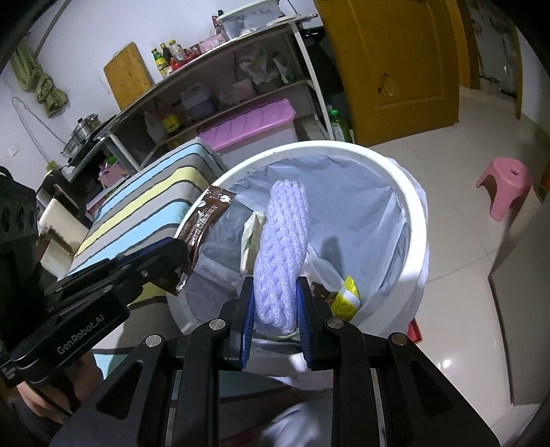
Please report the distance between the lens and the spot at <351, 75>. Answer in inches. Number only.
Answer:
27.4
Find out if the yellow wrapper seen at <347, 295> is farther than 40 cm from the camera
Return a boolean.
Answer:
false
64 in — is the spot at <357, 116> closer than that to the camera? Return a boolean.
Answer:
true
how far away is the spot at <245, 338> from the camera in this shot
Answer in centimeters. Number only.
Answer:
7.5
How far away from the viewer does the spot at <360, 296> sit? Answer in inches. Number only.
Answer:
8.8
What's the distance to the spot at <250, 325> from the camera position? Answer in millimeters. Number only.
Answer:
90
